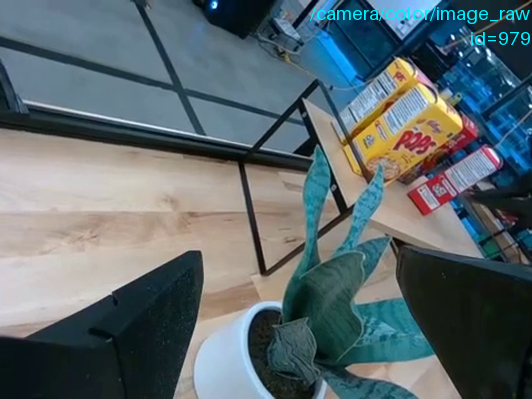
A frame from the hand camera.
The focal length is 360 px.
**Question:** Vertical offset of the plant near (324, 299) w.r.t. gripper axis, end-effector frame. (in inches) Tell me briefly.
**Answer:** Shift 3.2 inches down to line up.

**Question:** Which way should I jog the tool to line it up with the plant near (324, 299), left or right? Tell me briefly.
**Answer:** The plant near (324, 299)? right.

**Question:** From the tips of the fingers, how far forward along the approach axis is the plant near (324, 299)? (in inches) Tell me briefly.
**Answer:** Approximately 3.9 inches.

